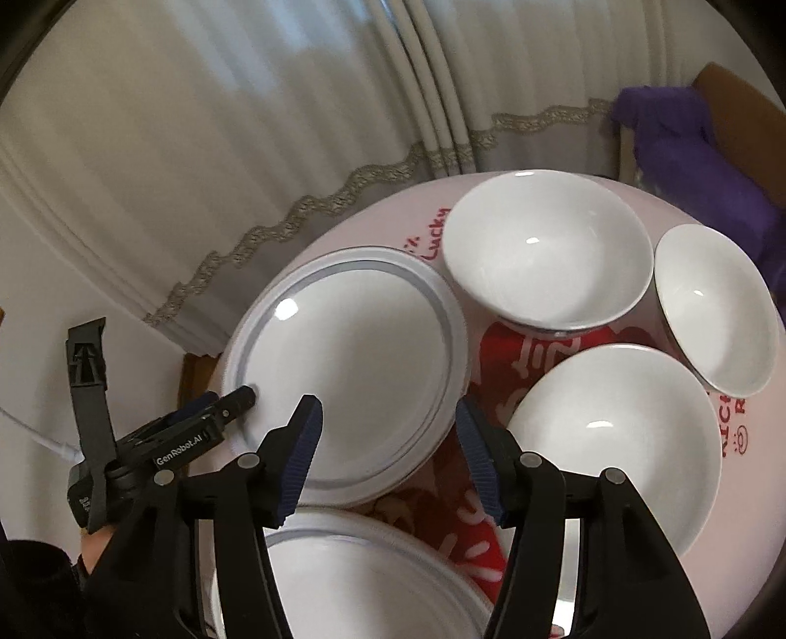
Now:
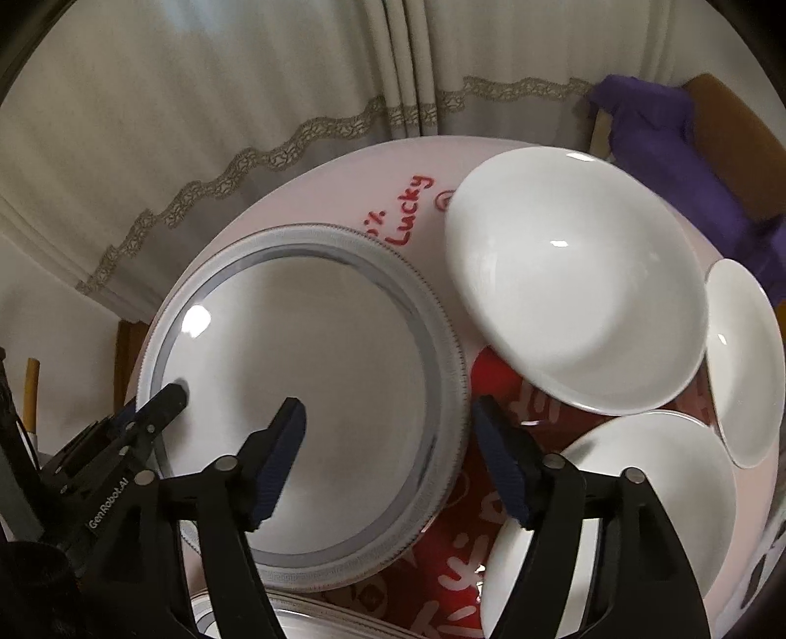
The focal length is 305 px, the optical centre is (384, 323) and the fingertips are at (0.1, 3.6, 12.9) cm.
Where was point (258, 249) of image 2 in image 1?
[321, 268]
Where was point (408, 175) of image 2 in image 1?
[436, 208]
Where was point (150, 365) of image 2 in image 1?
[233, 365]
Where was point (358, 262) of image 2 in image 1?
[400, 272]
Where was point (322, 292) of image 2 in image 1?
[372, 292]
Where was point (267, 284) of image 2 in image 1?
[329, 293]
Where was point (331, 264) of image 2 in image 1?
[380, 274]
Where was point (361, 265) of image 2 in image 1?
[402, 274]
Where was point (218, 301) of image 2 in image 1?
[290, 309]
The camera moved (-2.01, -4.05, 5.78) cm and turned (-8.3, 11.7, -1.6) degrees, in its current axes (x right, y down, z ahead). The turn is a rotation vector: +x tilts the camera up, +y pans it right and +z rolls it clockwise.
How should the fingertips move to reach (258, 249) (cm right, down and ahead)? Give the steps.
In image 1: (321, 268)
Lens distortion: too large to triangulate
Depth ~ 16.4 cm
Right of the camera ~ -7.4 cm
Down from the camera ~ -4.3 cm
Offset = (right, down, depth) - fingertips = (-7.4, -4.3, 16.4) - (0.1, 3.6, 12.9) = (-7.5, -7.9, 3.5) cm
Would closing now pinch that exact spot? no
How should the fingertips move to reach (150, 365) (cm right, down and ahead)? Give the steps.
In image 1: (233, 365)
Lens distortion: too large to triangulate
Depth ~ 14.6 cm
Right of the camera ~ -14.5 cm
Down from the camera ~ 2.6 cm
Offset = (right, down, depth) - fingertips = (-14.5, 2.6, 14.6) - (0.1, 3.6, 12.9) = (-14.6, -1.0, 1.7) cm
Would closing now pinch that exact spot? no
